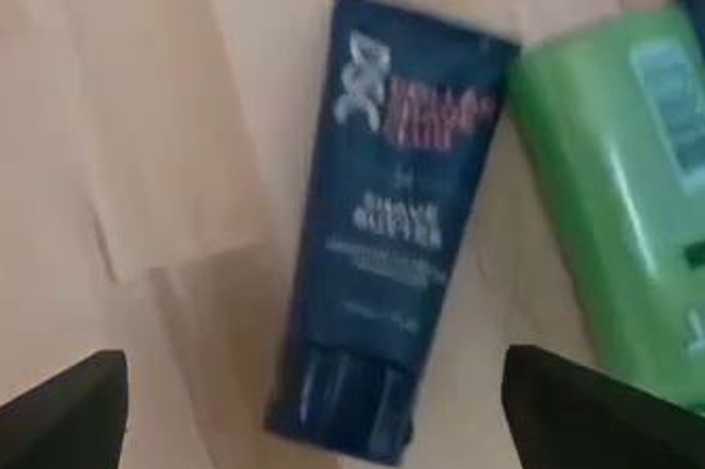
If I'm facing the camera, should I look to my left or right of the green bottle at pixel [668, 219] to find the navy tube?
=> right
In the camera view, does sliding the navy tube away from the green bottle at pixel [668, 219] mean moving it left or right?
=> left
